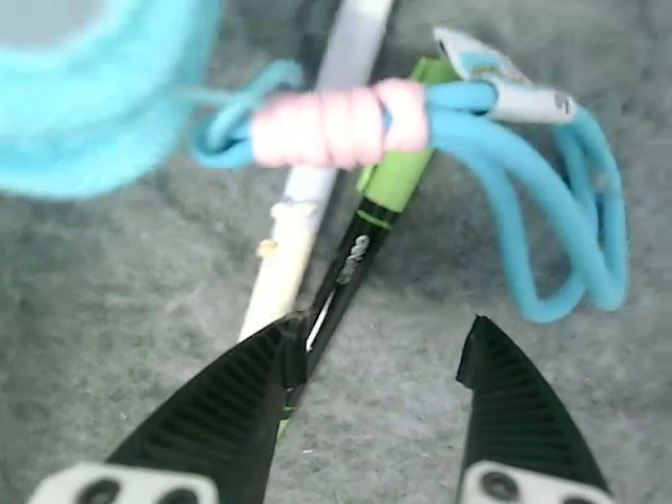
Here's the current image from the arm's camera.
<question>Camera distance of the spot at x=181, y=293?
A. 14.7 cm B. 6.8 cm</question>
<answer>A</answer>
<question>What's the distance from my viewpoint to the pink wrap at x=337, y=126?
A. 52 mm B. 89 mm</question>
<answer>B</answer>
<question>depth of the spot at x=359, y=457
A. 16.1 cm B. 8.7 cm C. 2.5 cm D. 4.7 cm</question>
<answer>A</answer>
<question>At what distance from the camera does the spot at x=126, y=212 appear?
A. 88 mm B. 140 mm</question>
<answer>B</answer>
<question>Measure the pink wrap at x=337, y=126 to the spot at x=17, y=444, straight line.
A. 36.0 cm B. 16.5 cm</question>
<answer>B</answer>
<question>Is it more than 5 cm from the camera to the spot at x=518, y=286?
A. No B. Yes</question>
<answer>B</answer>
